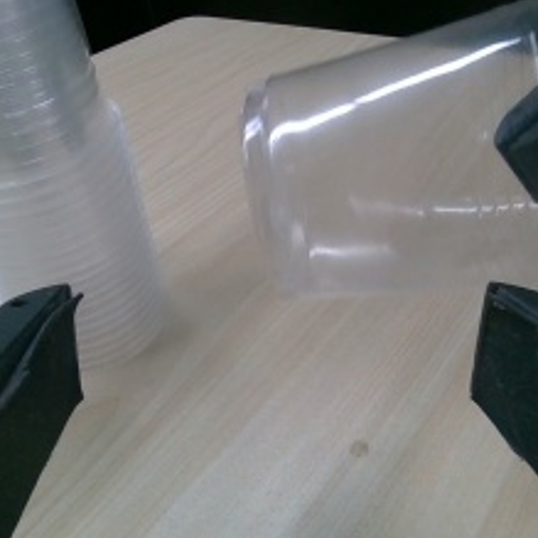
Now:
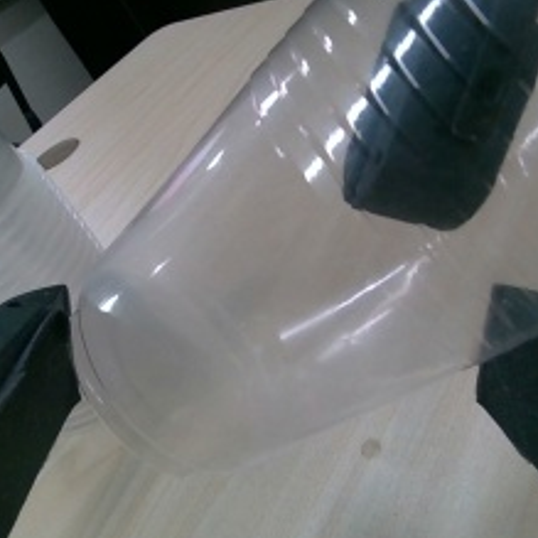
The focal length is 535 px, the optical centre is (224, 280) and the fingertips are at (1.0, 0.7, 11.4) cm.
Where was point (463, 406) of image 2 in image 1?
[451, 418]
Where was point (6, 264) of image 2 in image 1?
[66, 202]
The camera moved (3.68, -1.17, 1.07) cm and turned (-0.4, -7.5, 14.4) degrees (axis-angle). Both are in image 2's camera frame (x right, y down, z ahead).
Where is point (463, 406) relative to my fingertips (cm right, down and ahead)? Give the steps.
In image 1: (451, 418)
Lens distortion: small
Corrected for the turn = (451, 418) rotated by (0.4, 7.5, -14.4) degrees = (568, 350)
Parallax in x = 568 - 463 = 105 px
Pixels from centre = 568 - 224 = 344 px
Depth = (focal length * move right - pixels from centre * move ahead) / parallax = (535 * 3.68 - 344 * 1.07) / 105 = (1968.8 - 368.08) / 105 = 1600.72 / 105 = 15.2 cm
Right of the camera = (x - centre x) * depth / focal length = (463 - 224) * 15.2 / 535 = 6.8 cm
Down from the camera = (y - centre y) * depth / focal length = (406 - 280) * 15.2 / 535 = 3.6 cm
Offset = (right, down, depth) - fingertips = (6.8, 3.6, 15.2) - (1.0, 0.7, 11.4) = (5.8, 2.9, 3.8) cm
Is that point where the fingertips would close? no
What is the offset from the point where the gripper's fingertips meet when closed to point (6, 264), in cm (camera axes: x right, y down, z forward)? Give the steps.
In image 1: (66, 202)
Lens distortion: small
Corrected for the turn = (66, 202) rotated by (0.4, 7.5, -14.4) degrees = (125, 233)
Parallax in x = 125 - 6 = 119 px
Pixels from centre = 125 - 224 = -99 px
Depth = (focal length * move right - pixels from centre * move ahead) / parallax = (535 * 3.68 - (-99) * 1.07) / 119 = (1968.8 - (-105.93)) / 119 = 2074.73 / 119 = 17.4 cm
Right of the camera = (x - centre x) * depth / focal length = (6 - 224) * 17.4 / 535 = -7.1 cm
Down from the camera = (y - centre y) * depth / focal length = (264 - 280) * 17.4 / 535 = -0.5 cm
Offset = (right, down, depth) - fingertips = (-7.1, -0.5, 17.4) - (1.0, 0.7, 11.4) = (-8.1, -1.2, 6.0) cm
Is that point where the fingertips would close? no
